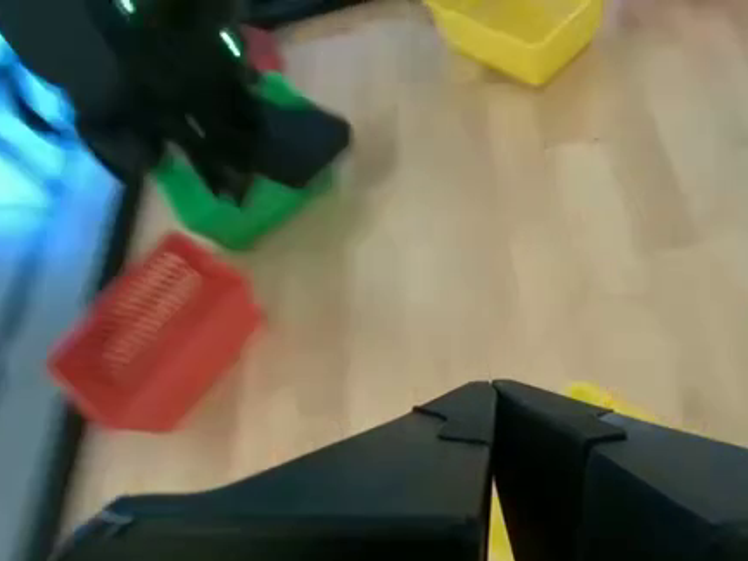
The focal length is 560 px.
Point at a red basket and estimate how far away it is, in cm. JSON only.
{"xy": [151, 347], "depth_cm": 50.8}
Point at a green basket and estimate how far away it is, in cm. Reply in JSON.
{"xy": [232, 223], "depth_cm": 50.7}
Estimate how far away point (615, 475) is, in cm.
6.1
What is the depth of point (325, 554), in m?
0.04
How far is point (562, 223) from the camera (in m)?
0.47
